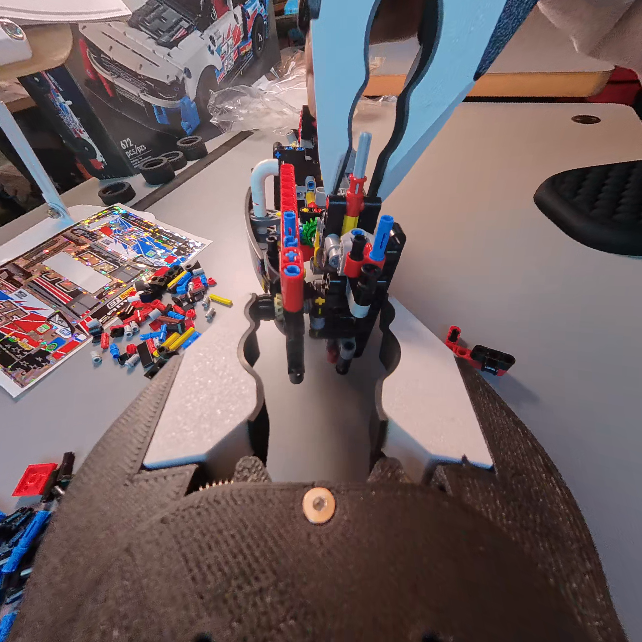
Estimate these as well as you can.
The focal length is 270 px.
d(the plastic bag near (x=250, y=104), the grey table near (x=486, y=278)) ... 421 millimetres
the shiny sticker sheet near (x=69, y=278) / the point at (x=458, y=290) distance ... 368 millimetres
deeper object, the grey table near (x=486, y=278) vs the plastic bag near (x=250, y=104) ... The plastic bag
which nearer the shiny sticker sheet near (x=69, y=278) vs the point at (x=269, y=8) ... The shiny sticker sheet near (x=69, y=278)
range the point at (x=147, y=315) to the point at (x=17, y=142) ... 229 millimetres
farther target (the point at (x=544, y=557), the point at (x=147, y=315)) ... The point at (x=147, y=315)
